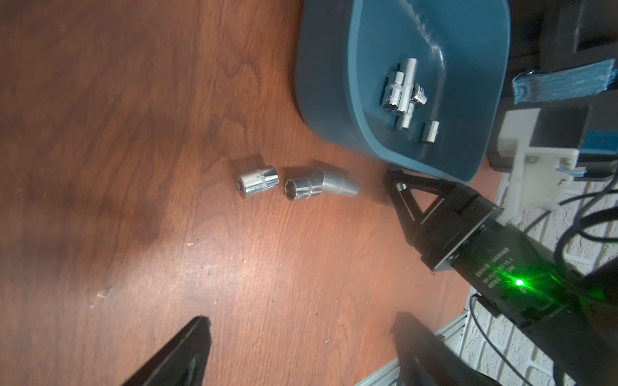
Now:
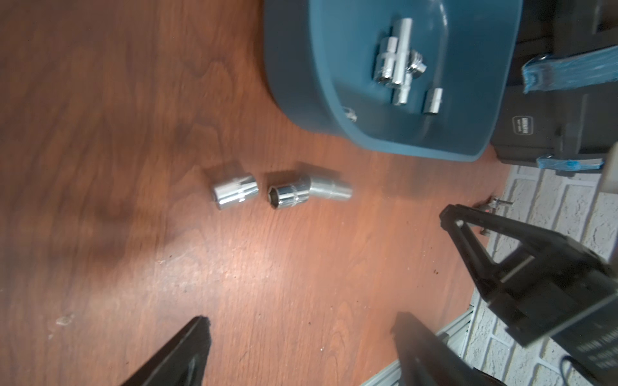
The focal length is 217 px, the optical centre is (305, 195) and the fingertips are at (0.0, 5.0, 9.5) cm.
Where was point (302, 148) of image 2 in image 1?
[315, 147]
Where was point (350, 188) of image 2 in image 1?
[357, 185]
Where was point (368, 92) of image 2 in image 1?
[376, 115]
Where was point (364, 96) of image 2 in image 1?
[373, 114]
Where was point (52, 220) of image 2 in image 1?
[101, 199]
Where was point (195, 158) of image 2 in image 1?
[224, 149]
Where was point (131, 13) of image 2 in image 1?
[179, 20]
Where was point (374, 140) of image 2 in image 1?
[384, 148]
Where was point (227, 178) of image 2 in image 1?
[251, 170]
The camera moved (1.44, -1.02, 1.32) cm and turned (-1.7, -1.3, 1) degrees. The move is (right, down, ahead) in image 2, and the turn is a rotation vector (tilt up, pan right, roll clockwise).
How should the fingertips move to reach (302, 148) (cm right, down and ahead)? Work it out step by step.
In image 1: (315, 147)
Lens distortion: small
Without the rotation = (315, 147) rotated by (1.7, 1.3, -1) degrees = (319, 140)
Disparity in x = 319 - 302 = 17 px
Pixels from centre = 319 - 305 = 14 px
Depth = (focal length * move right - pixels from centre * move ahead) / disparity = (217 * 1.44 - 14 * 1.32) / 17 = (312.48 - 18.48) / 17 = 294 / 17 = 17.3 cm
Right of the camera: about -0.2 cm
Down from the camera: about -3.5 cm
From the fingertips = (right, down, depth) - fingertips = (-0.2, -3.5, 17.3) - (0.0, 5.0, 9.5) = (-0.2, -8.5, 7.8) cm
Between the fingers? no
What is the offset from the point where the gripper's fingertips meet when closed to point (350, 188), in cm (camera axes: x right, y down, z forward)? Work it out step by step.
In image 1: (357, 185)
Lens distortion: small
Without the rotation = (357, 185) rotated by (1.7, 1.3, -1) degrees = (362, 178)
Disparity in x = 362 - 350 = 12 px
Pixels from centre = 362 - 305 = 57 px
Depth = (focal length * move right - pixels from centre * move ahead) / disparity = (217 * 1.44 - 57 * 1.32) / 12 = (312.48 - 75.24) / 12 = 237.24 / 12 = 19.8 cm
Right of the camera = (x - centre x) * depth / focal length = (350 - 305) * 19.8 / 217 = 4.1 cm
Down from the camera = (y - centre y) * depth / focal length = (188 - 195) * 19.8 / 217 = -0.6 cm
From the fingertips = (right, down, depth) - fingertips = (4.1, -0.6, 19.8) - (0.0, 5.0, 9.5) = (4.1, -5.6, 10.3) cm
Between the fingers? no
